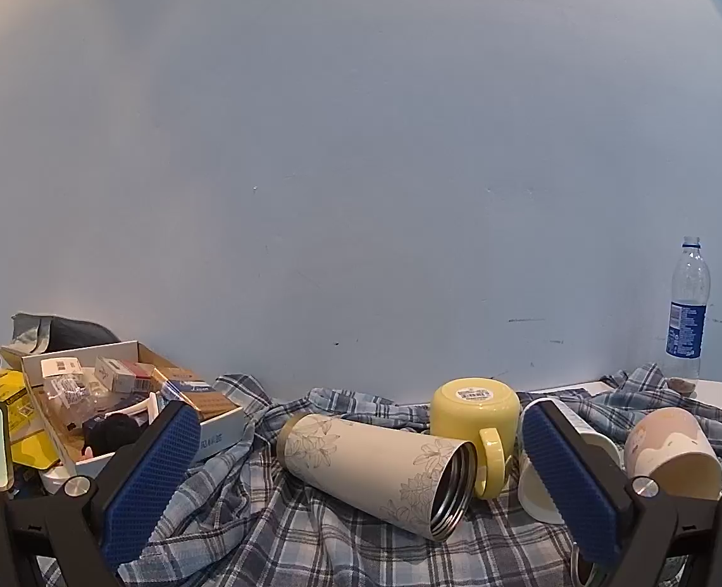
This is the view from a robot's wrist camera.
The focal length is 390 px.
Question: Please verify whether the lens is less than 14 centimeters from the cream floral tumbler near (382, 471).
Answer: no

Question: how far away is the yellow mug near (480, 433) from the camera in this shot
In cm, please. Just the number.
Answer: 30.1

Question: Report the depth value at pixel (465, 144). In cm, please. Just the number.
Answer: 49.2

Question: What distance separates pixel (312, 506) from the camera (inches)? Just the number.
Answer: 11.7

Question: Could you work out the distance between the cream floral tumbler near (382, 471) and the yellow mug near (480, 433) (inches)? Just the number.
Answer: 3.6

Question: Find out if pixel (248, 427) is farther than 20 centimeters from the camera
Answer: yes

